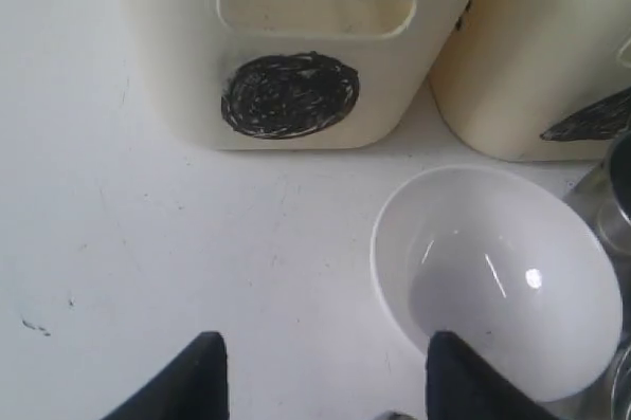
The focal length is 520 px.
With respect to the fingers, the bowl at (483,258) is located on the right.
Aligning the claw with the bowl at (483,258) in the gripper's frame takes 8.9cm right and 4.6cm down.
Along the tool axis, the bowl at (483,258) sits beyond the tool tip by 16.8cm.
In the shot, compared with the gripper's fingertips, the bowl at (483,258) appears higher.
